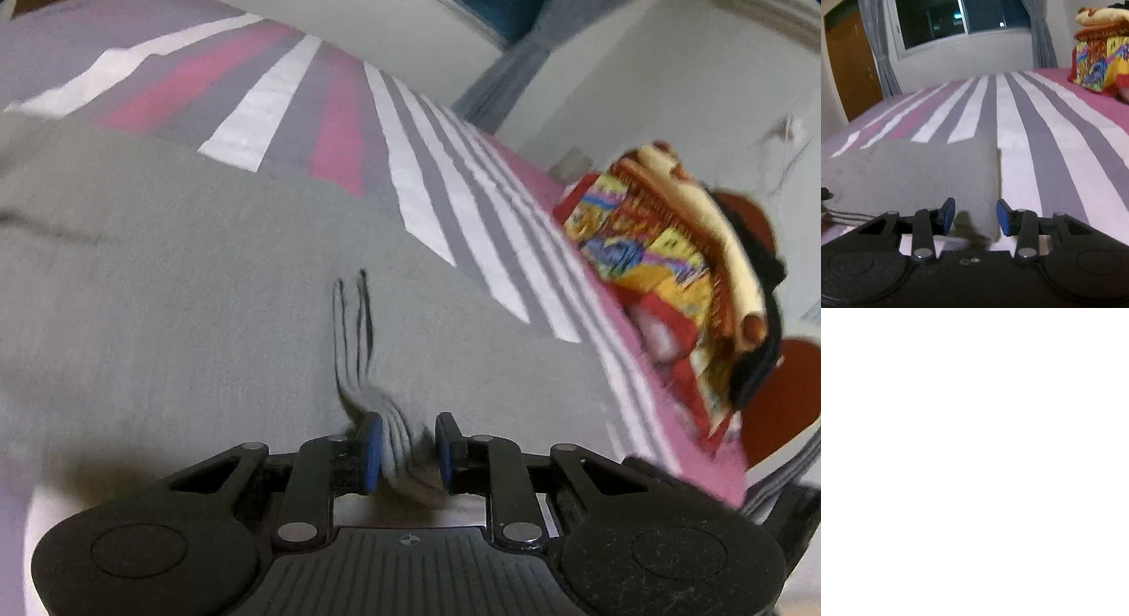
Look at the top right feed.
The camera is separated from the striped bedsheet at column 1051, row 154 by 25.3 centimeters.
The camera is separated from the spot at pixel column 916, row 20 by 147.2 centimeters.
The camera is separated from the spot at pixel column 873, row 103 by 181.2 centimeters.
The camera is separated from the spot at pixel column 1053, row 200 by 17.9 centimeters.
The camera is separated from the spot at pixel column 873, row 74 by 164.2 centimeters.
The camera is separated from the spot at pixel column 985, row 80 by 97.4 centimeters.
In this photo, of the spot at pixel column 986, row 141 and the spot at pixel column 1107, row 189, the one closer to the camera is the spot at pixel column 1107, row 189.
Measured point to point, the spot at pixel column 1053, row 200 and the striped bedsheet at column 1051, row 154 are 9.6 centimeters apart.
